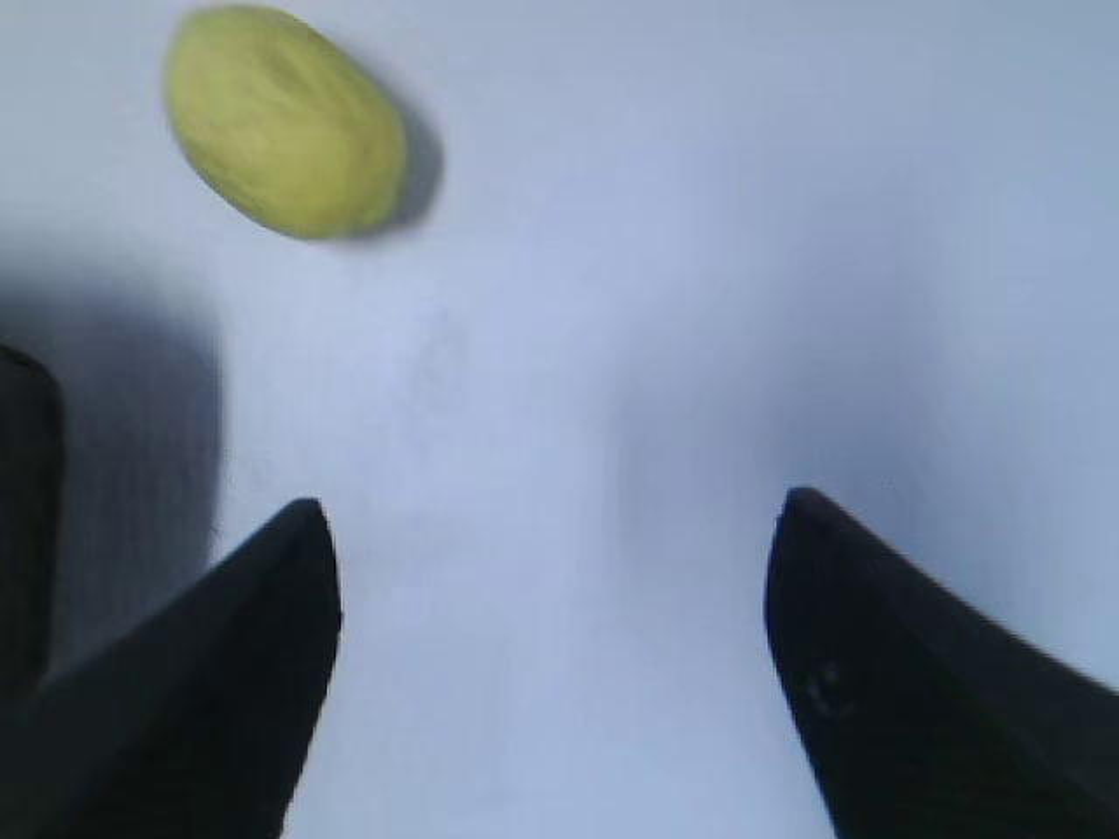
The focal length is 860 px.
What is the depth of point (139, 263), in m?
0.293
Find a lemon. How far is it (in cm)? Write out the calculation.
Position in the image: (289, 119)
Edge pixels: (229, 203), (348, 57)
Size in pixels = √((348 - 229)² + (203 - 57)²) = 188 px
Real size ≈ 5.4 cm
Distance = focal length × real size / size in pixels = 860 × 5.4 / 188 = 24.7 cm
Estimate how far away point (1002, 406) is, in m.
0.303
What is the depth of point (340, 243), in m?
0.296
